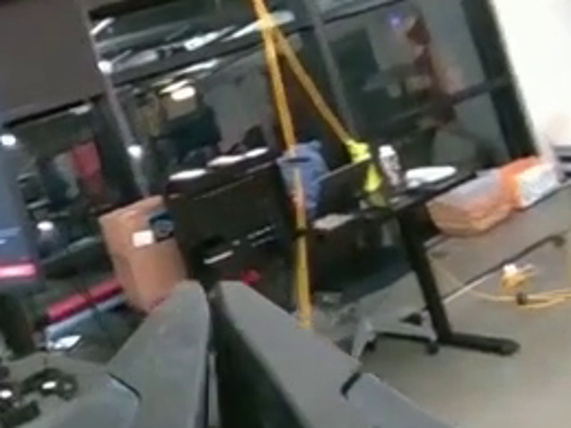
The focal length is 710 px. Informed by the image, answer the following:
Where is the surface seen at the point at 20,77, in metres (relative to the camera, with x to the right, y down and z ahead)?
(-1.400, -0.723, 3.586)

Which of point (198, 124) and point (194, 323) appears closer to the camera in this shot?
point (194, 323)

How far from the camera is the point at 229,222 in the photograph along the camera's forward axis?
2.57 m

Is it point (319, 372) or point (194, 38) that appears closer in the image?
point (319, 372)

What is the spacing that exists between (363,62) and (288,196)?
2634 millimetres

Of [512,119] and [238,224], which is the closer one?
[238,224]

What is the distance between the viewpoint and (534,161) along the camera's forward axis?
575.8 centimetres

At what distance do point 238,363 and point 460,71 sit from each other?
5738mm

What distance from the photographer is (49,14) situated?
369.0cm

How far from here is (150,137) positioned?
398.8cm

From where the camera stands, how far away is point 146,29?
157.90 inches

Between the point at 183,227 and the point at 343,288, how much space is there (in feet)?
4.40

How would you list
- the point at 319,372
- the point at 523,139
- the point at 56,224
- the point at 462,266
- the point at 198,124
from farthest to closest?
the point at 523,139, the point at 462,266, the point at 198,124, the point at 56,224, the point at 319,372

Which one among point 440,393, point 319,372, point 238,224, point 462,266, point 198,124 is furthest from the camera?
point 462,266

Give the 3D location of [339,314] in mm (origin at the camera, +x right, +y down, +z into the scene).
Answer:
(243, 491, 3606)

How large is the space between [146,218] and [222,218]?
0.905ft

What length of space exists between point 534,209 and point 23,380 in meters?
4.78

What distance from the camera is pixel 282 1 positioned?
4.72 m

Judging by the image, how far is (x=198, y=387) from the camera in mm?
72

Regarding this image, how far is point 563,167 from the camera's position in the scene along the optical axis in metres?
5.78

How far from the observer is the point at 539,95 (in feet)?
18.67

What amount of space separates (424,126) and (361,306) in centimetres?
209.1

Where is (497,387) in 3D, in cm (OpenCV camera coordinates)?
(83.1, 69.8, 310.6)
